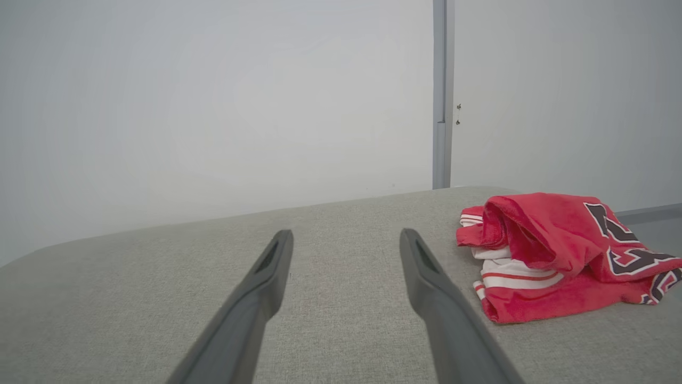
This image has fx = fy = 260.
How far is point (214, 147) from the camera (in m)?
0.635
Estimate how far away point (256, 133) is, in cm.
62.8
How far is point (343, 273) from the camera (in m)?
0.309
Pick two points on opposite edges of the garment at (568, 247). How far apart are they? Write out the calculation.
Physical size ≈ 11.9 cm
Endpoints: (561, 194), (577, 313)
Size in the image = √((577 − 561)² + (313 − 194)²) = 120 px
